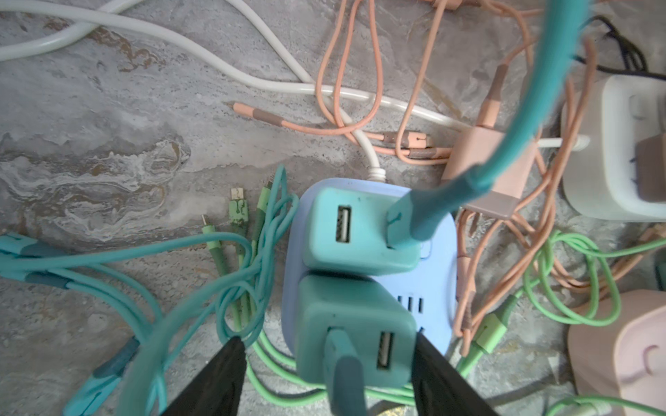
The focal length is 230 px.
If the white power strip near column 424, row 288 were slid right in the camera's view with the gripper held still, would the two get closer? no
If both were the same real size, which would look smaller in the photo: the white power strip near column 424, row 288 or the teal plug near column 345, row 246? the white power strip
If I widen the canvas only on the side where the white power strip near column 424, row 288 lies relative to the gripper, do I extend the left or right edge? right
